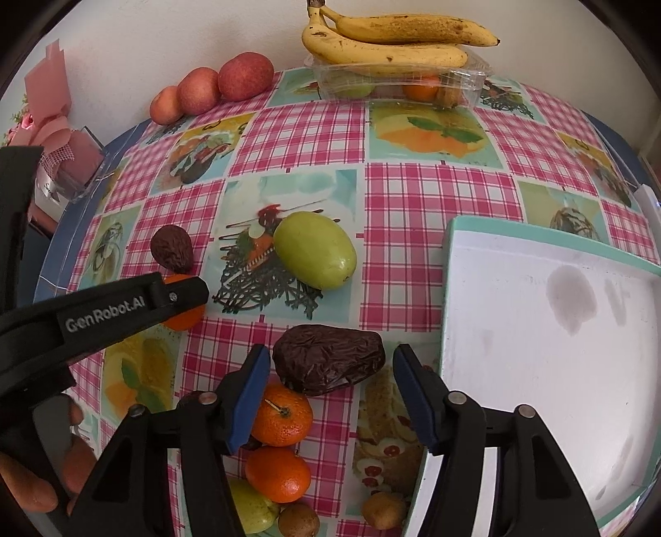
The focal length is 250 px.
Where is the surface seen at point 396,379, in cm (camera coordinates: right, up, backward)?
(3.0, -4.3, -10.5)

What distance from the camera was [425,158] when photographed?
0.546 ft

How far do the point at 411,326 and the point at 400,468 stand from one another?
83mm

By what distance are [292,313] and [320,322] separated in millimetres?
18

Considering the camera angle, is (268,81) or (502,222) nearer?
(502,222)

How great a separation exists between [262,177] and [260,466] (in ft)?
0.657

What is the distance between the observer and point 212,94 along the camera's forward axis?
9.87 inches

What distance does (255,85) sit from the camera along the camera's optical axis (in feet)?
0.790

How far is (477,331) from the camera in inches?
4.91

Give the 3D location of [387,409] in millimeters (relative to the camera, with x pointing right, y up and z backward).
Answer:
(32, -68, -124)

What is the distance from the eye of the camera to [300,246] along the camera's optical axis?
129mm

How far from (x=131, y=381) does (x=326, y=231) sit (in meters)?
0.200

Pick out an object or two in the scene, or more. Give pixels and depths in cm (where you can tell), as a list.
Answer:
- green fruit (315, 255): 12.7 cm
- clear plastic box (397, 83)
- pink gift box (66, 161)

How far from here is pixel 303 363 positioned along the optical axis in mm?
108

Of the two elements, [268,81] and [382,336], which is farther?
[268,81]

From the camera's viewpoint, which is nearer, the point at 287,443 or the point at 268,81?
the point at 287,443

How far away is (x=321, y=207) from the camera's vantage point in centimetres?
17.1

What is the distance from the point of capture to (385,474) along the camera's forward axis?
0.110m
